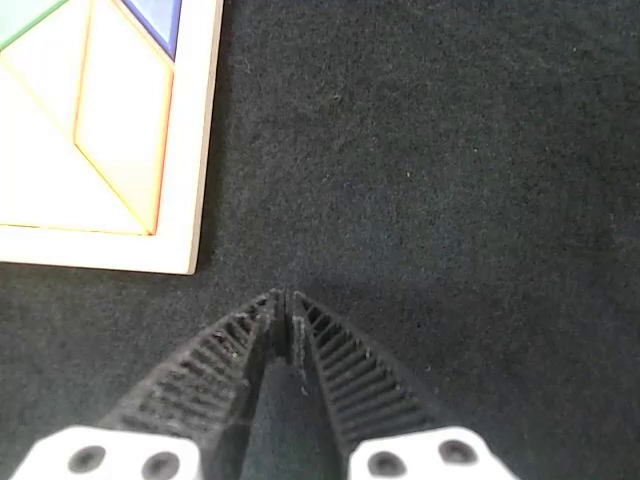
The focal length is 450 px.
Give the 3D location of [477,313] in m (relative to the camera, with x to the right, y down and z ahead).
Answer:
(0.050, 0.025, 0.140)

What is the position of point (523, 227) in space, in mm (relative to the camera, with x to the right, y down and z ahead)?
(65, -2, 141)

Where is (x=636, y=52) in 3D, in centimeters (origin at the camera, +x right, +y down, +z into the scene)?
(10.3, -5.8, 14.4)

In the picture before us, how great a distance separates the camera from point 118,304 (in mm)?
135

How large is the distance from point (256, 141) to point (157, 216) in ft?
0.122

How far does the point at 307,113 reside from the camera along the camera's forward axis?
0.140 metres

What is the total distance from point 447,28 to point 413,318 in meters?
0.091

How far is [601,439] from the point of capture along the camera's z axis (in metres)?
0.139

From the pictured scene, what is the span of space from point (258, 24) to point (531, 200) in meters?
0.101

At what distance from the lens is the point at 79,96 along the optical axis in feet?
0.445

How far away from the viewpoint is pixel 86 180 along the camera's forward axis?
13.5 cm

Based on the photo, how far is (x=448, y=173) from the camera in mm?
141

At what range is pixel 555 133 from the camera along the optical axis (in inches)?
5.62

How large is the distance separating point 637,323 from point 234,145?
0.135 m

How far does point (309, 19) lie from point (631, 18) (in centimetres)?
10.4

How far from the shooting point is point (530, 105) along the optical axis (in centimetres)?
14.3

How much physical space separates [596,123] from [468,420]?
0.100 metres

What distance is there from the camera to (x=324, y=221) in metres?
0.139
